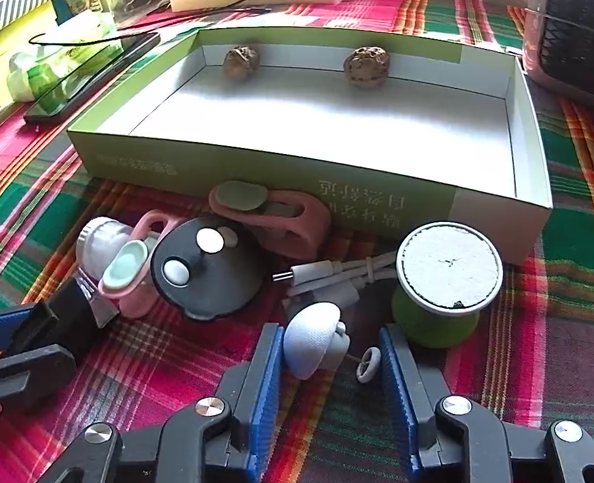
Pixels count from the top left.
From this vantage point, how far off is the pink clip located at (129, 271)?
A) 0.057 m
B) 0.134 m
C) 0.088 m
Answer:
B)
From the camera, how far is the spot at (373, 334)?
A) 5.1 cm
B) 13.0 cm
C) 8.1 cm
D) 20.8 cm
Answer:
B)
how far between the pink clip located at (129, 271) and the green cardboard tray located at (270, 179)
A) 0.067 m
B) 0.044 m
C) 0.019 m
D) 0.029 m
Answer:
A)
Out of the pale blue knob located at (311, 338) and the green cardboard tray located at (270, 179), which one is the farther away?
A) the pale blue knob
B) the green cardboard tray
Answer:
B)
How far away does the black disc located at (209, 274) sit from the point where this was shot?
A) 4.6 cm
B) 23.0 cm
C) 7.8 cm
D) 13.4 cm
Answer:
D)
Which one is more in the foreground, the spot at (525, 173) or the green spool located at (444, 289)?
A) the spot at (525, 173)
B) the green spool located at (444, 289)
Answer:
B)
